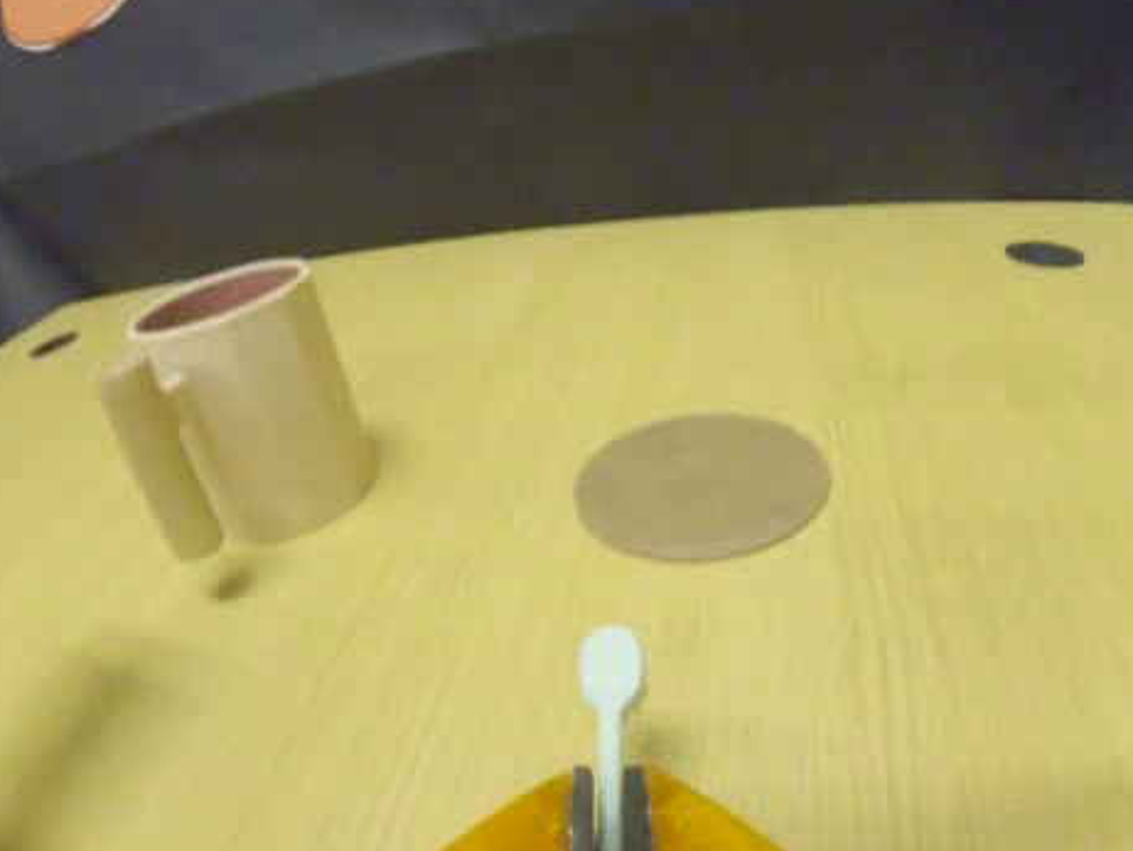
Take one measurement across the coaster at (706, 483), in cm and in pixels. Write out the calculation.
Real span ≈ 9.4 cm
Edge pixels: (576, 488), (829, 488)
Span in the image = 829 - 576 = 253 px
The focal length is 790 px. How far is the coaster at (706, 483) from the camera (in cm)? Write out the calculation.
Depth = focal length · real span / span in the image = 790 · 9.4 / 253 = 29.4 cm
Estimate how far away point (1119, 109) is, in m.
0.48
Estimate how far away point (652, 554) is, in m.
0.26
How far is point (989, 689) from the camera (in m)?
0.18
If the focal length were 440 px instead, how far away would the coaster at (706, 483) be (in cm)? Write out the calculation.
Depth = focal length · real span / span in the image = 440 · 9.4 / 253 = 16.3 cm
